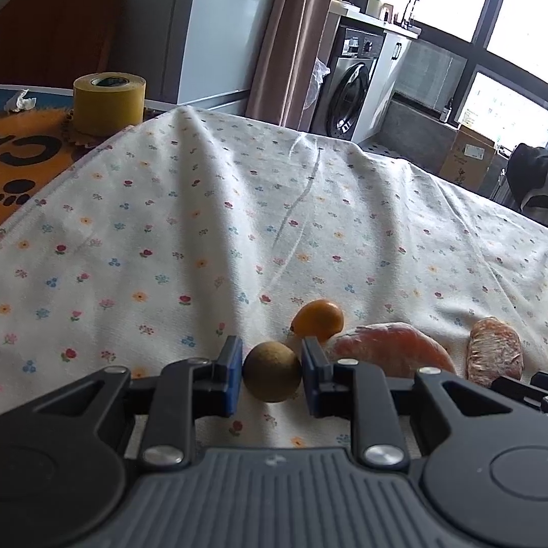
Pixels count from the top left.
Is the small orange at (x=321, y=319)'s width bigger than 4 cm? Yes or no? No
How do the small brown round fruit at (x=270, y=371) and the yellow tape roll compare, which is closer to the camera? small brown round fruit
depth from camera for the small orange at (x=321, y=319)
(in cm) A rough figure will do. 20
